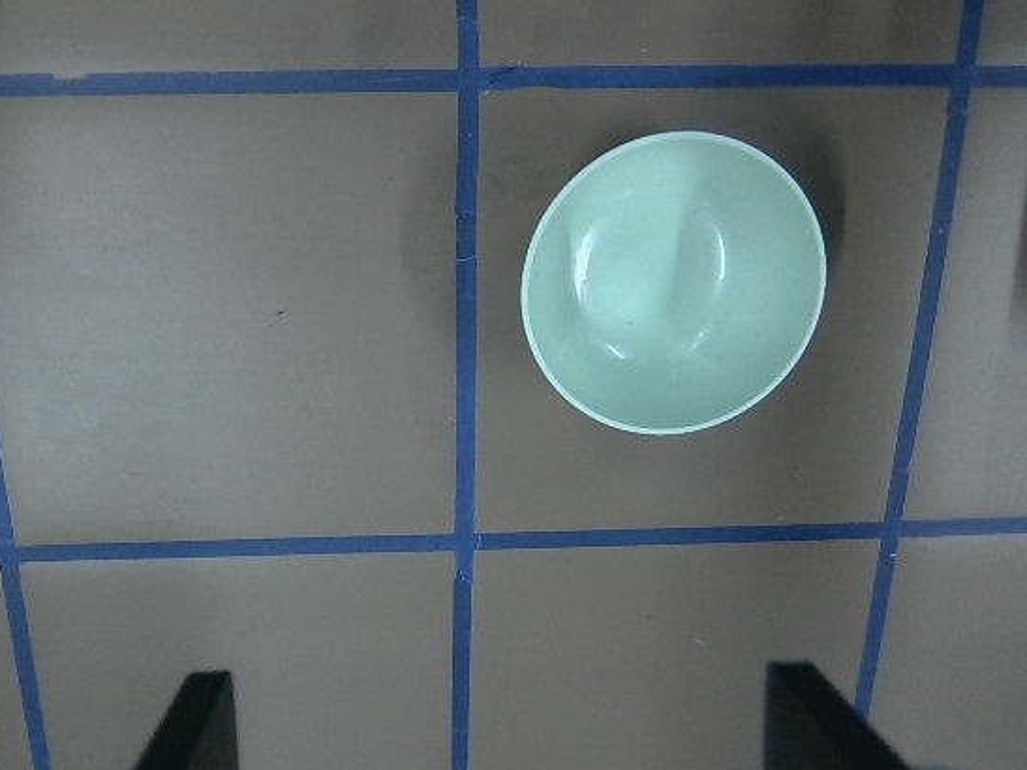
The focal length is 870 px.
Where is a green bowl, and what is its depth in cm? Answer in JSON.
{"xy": [674, 277], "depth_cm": 43.4}
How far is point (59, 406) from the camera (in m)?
0.45
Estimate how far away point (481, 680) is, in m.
0.51
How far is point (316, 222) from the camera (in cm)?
42.5
